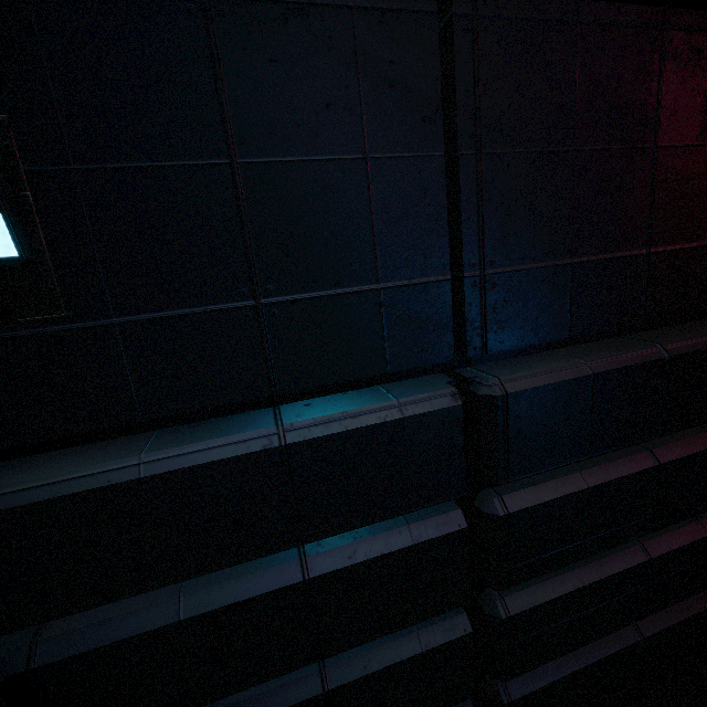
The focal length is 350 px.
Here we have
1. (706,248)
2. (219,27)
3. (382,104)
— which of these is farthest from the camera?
(706,248)

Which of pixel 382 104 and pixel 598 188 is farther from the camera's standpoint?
pixel 598 188

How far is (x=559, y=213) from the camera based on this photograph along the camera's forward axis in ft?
8.18

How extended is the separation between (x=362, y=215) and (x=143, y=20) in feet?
4.49

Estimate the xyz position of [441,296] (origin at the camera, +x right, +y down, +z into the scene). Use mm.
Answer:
(589, -381, 2369)

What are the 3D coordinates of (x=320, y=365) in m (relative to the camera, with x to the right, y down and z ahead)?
(-0.21, 0.07, 2.23)

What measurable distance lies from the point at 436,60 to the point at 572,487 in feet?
10.2

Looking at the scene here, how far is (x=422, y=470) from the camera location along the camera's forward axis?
234cm

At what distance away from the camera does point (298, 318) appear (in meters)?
2.14

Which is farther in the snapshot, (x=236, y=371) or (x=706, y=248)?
(x=706, y=248)

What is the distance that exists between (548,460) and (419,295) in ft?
5.19

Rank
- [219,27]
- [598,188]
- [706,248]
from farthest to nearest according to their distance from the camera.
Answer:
[706,248] > [598,188] > [219,27]

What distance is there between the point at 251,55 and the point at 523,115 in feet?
5.52

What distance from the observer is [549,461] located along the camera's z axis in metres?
2.63

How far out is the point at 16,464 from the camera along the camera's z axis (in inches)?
78.2

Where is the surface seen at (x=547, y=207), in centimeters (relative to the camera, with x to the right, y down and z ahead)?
(135, -102, 246)

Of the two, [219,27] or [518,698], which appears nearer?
[219,27]

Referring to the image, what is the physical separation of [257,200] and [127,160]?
0.64 m

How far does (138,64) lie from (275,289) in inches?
48.3

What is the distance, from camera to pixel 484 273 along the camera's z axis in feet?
7.95

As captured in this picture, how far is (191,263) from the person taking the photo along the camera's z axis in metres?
1.93

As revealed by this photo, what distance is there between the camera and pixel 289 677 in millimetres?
2502

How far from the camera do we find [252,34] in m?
1.80
